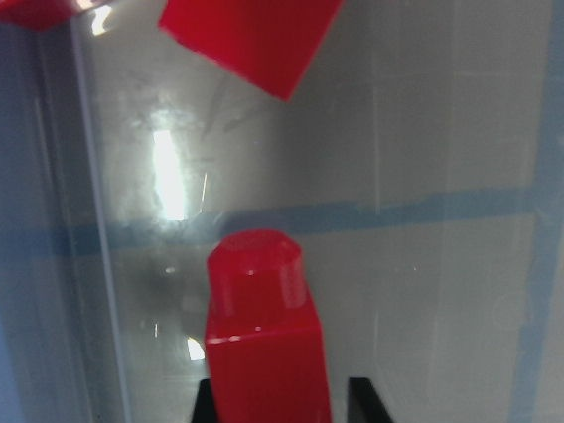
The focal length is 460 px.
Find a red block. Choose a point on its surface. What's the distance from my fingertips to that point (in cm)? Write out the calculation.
Where the fingertips would meet: at (284, 405), depth: about 16.0 cm
Red block: at (264, 340), depth: about 11.5 cm
Ahead = object depth - fingertip depth = 11.5 - 16.0 = -4.5 cm
Right of the fingertips: about -0.9 cm
Down from the fingertips: about -3.2 cm
Distance = sqrt(ahead^2 + right^2 + down^2) = sqrt((-4.5)^2 + (-0.9)^2 + (-3.2)^2) = 5.6 cm
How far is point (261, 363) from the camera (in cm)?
11.7
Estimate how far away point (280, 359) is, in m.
0.117
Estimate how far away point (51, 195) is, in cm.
14.0
